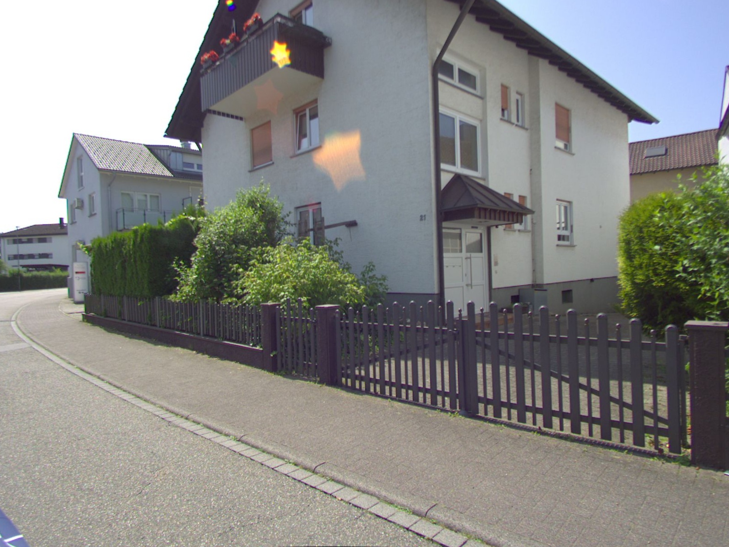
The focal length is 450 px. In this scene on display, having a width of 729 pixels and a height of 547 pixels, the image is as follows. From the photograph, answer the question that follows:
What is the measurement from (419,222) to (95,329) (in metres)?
9.75

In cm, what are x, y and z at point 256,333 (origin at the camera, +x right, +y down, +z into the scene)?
(-178, 96, 739)

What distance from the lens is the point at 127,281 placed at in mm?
11102

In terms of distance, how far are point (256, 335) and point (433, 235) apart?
4453mm

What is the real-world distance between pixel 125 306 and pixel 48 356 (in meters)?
2.79

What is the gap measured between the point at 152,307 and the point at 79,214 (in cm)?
2281

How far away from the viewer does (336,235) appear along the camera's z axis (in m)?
11.7

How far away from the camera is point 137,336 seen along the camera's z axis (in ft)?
34.9

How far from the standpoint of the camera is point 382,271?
1058 cm

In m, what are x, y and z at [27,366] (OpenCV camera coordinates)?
(-5.96, 1.60, 7.71)

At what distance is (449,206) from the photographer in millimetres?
9477

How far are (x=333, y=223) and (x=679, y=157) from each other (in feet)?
84.6

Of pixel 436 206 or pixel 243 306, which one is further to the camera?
pixel 436 206

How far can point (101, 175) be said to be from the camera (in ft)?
80.0

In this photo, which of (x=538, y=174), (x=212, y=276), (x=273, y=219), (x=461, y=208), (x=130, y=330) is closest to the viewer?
(x=212, y=276)

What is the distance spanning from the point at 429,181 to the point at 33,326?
13925 mm

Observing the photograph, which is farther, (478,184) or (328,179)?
(328,179)

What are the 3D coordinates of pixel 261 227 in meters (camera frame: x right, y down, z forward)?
(-2.12, -0.93, 9.27)

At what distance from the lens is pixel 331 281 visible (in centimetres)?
776

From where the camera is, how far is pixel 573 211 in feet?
46.8

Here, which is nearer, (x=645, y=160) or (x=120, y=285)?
(x=120, y=285)

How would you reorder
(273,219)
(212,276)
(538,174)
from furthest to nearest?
(538,174)
(273,219)
(212,276)

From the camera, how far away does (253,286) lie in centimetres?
711
